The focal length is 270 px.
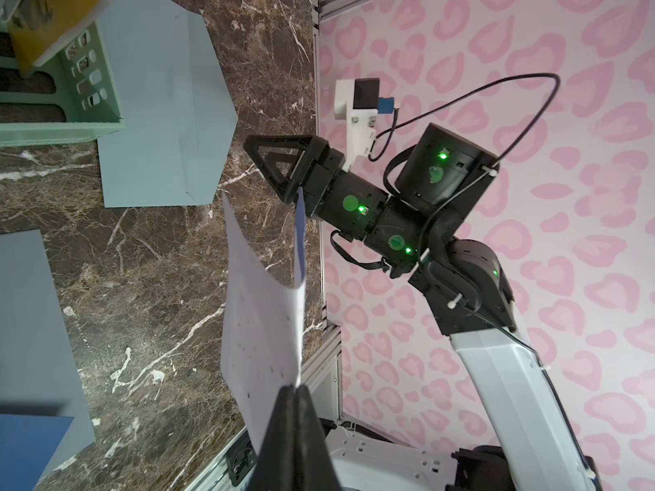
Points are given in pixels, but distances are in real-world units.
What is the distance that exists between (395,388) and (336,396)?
0.171 m

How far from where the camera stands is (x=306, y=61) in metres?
0.534

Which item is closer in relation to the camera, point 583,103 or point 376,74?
point 583,103

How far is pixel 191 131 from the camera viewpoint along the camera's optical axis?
32.3 cm

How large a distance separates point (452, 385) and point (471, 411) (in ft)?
0.207

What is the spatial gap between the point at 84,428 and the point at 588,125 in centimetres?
77.1

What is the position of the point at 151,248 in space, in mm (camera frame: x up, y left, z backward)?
(-3, 211, -304)

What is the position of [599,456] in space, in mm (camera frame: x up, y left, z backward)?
(-364, -495, -574)

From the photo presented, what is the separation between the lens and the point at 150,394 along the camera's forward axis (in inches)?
12.64

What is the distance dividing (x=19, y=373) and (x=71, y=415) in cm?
6.9

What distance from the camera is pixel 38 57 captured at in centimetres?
16.9

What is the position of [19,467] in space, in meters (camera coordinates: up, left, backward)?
(-0.186, 0.274, -0.212)

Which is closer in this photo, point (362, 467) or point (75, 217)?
point (75, 217)

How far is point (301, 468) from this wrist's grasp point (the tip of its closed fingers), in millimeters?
35

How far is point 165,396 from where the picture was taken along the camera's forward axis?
34.0 centimetres

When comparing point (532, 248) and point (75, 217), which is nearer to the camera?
point (75, 217)

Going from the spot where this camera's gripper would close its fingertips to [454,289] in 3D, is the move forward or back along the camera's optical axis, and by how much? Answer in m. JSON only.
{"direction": "forward", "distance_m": 0.159}

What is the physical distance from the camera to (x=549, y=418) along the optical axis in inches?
10.43

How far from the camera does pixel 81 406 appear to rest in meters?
0.257

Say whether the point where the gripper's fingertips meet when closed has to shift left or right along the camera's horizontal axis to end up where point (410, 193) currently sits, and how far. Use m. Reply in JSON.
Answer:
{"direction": "right", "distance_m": 0.083}

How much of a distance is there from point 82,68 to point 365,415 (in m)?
0.928

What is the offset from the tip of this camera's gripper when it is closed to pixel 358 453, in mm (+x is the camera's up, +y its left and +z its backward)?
(-245, -56, -331)

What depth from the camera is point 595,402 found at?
55.8 centimetres

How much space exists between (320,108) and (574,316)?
0.609 m

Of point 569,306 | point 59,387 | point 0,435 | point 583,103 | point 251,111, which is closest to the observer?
point 0,435

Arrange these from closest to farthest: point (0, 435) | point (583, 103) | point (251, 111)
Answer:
point (0, 435) < point (251, 111) < point (583, 103)

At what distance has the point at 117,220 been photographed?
0.270 meters
